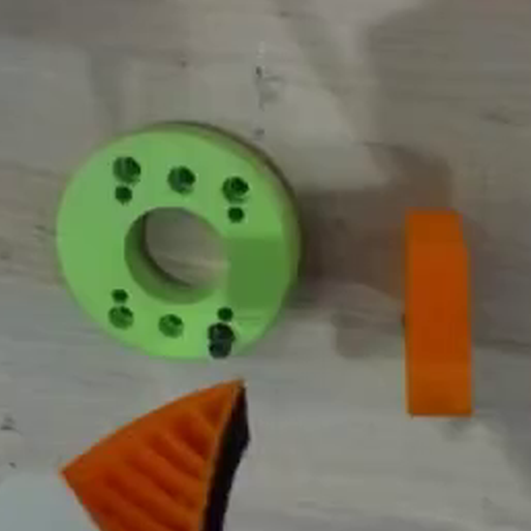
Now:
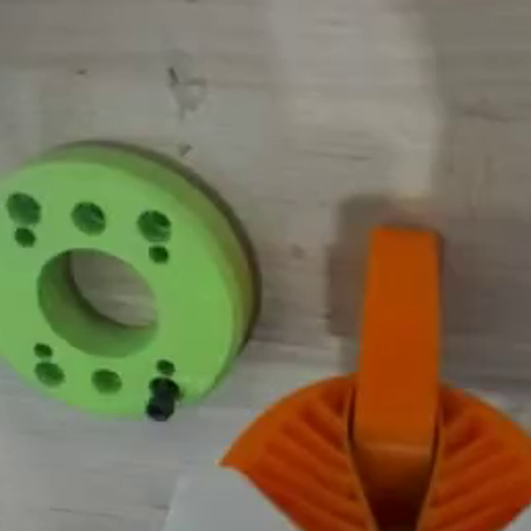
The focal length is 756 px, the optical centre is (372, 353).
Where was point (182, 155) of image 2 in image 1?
[256, 138]
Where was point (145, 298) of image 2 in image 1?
[202, 258]
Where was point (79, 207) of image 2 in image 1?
[174, 171]
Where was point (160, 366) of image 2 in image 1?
[220, 313]
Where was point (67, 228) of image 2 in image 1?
[161, 188]
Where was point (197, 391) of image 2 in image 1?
[248, 337]
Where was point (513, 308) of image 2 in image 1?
[510, 279]
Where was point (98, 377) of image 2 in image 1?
[164, 321]
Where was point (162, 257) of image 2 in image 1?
[238, 217]
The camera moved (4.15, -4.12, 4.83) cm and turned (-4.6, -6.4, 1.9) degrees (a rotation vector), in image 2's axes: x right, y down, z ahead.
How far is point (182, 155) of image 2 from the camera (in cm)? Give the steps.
In image 1: (256, 138)
Lens distortion: small
Corrected for the turn = (256, 138) rotated by (4.6, 6.4, -1.9) degrees = (331, 76)
Shift in x = 331 - 182 = 149 px
Pixels from centre = 331 - 372 = -41 px
Depth = (focal length * move right - pixels from centre * move ahead) / shift = (756 * 4.15 - (-41) * 4.83) / 149 = (3137.4 - (-198.03)) / 149 = 3335.43 / 149 = 22.4 cm
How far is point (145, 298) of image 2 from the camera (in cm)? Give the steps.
In image 1: (202, 258)
Lens distortion: small
Corrected for the turn = (202, 258) rotated by (4.6, 6.4, -1.9) degrees = (283, 202)
Shift in x = 283 - 145 = 138 px
Pixels from centre = 283 - 372 = -89 px
Depth = (focal length * move right - pixels from centre * move ahead) / shift = (756 * 4.15 - (-89) * 4.83) / 138 = (3137.4 - (-429.87)) / 138 = 3567.27 / 138 = 25.8 cm
